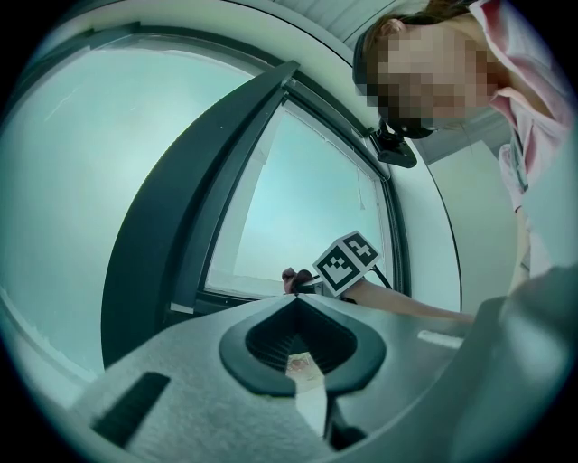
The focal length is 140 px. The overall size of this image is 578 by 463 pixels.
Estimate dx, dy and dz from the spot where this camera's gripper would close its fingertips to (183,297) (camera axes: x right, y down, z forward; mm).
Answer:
(-153, 36, 32)

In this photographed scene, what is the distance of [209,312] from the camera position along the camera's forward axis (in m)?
0.158

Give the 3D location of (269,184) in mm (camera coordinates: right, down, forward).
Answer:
(-66, -128, 367)

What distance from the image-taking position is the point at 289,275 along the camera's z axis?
0.893ft

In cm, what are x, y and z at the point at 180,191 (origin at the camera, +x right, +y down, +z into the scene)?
(-14.9, -5.1, 14.7)

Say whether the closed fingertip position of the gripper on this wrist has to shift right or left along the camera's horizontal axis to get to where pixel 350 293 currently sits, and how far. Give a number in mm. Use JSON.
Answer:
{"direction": "right", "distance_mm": 83}

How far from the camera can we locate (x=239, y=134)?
245 mm

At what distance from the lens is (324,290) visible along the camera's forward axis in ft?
0.710

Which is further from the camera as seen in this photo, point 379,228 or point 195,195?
point 379,228

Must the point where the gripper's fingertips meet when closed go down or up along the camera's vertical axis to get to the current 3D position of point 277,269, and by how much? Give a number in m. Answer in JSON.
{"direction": "down", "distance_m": 0.043}

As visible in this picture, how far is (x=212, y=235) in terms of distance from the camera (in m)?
0.186

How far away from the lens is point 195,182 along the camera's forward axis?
160 mm

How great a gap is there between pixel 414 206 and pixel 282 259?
84.2 centimetres

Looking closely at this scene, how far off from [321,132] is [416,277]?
2.898ft

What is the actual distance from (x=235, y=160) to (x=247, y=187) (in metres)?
0.098

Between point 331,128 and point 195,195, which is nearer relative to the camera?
point 195,195

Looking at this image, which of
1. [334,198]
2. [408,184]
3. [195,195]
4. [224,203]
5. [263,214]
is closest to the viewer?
[195,195]

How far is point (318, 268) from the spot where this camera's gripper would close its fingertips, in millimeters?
111

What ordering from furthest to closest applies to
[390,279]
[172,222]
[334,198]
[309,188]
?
1. [390,279]
2. [334,198]
3. [309,188]
4. [172,222]

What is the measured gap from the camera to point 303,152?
19.25 inches

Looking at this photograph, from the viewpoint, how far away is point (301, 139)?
502 millimetres

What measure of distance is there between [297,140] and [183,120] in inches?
15.65

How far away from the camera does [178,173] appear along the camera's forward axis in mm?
148

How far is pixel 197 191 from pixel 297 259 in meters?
0.275

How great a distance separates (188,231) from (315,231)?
1.092 feet

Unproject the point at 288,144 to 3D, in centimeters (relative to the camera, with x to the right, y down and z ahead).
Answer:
(-1.8, -31.4, 45.3)

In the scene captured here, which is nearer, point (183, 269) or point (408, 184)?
point (183, 269)
